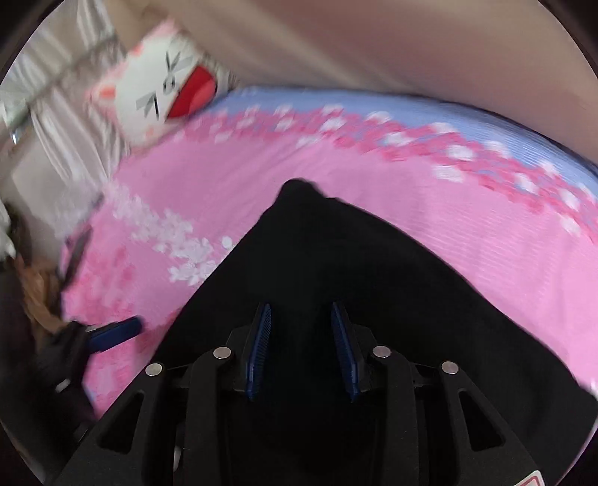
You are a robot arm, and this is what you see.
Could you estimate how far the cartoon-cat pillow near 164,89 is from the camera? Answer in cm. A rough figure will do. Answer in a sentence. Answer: From the viewpoint of this photo, the cartoon-cat pillow near 164,89 is 41 cm away.
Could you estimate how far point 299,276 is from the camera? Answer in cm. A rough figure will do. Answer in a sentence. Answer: From the viewpoint of this photo, point 299,276 is 15 cm away.
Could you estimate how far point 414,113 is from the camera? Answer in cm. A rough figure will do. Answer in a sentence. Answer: From the viewpoint of this photo, point 414,113 is 28 cm away.
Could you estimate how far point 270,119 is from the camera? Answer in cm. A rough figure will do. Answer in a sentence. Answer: From the viewpoint of this photo, point 270,119 is 36 cm away.
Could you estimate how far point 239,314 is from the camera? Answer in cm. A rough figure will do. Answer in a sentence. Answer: From the viewpoint of this photo, point 239,314 is 14 cm away.
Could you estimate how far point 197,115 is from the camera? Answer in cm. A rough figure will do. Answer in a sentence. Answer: From the viewpoint of this photo, point 197,115 is 50 cm away.
